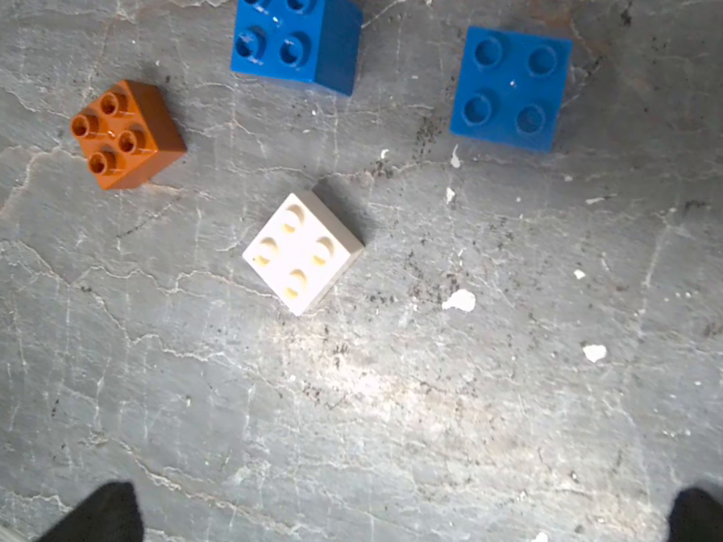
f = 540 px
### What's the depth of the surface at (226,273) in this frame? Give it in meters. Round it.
0.24 m or so.

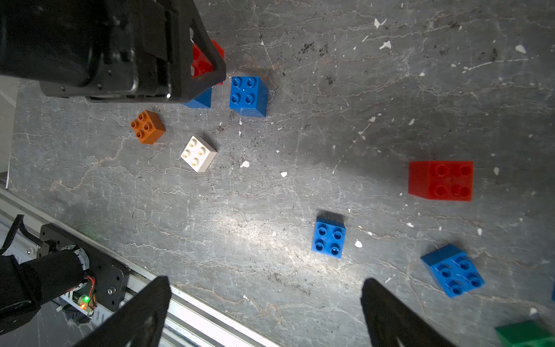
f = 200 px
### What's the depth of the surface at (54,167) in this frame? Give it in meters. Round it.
0.32 m or so.

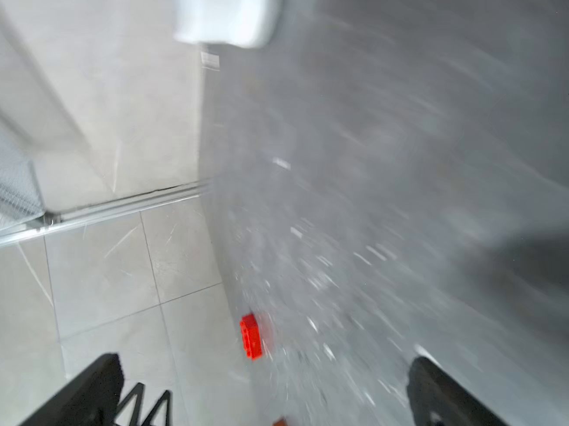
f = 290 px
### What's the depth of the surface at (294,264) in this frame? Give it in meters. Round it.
0.27 m or so.

